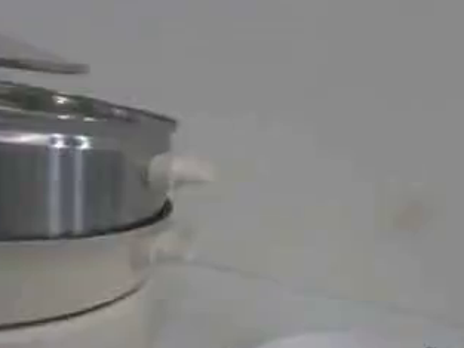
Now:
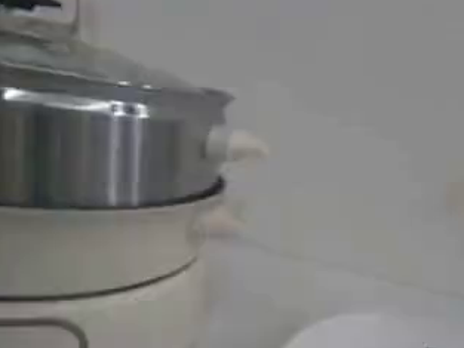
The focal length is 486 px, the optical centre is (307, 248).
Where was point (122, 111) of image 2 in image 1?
[62, 143]
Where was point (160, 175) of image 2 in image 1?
[103, 204]
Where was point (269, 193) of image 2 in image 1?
[225, 212]
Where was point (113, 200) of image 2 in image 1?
[54, 230]
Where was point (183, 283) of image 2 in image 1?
[128, 309]
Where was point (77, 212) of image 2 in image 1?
[14, 244]
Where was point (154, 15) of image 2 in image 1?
[111, 34]
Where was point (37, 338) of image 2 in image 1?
out of view
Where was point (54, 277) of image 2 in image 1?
out of view
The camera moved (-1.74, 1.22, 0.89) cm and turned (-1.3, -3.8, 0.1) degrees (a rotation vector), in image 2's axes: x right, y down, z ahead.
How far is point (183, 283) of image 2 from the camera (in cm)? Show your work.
In image 1: (128, 309)
Lens distortion: small
With the camera's turn undone = (128, 309) rotated by (1.3, 3.8, -0.1) degrees = (164, 297)
Disparity in x = 164 - 183 = -19 px
Pixels from centre = 164 - 307 = -143 px
Depth = (focal length × move right - pixels from centre × move ahead) / disparity = (486 × (-1.74) - (-143) × 0.89) / (-19) = (-845.64 - (-127.27)) / (-19) = -718.37 / (-19) = 37.8 cm
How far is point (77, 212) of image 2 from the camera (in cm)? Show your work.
In image 1: (14, 244)
Lens distortion: small
With the camera's turn undone = (14, 244) rotated by (1.3, 3.8, -0.1) degrees = (56, 234)
Disparity in y = 234 - 212 = 22 px
Pixels from centre = 234 - 248 = -14 px
Depth = (focal length × move down - pixels from centre × move ahead) / disparity = (486 × 1.22 - (-14) × 0.89) / 22 = (592.92 - (-12.46)) / 22 = 605.38 / 22 = 27.5 cm
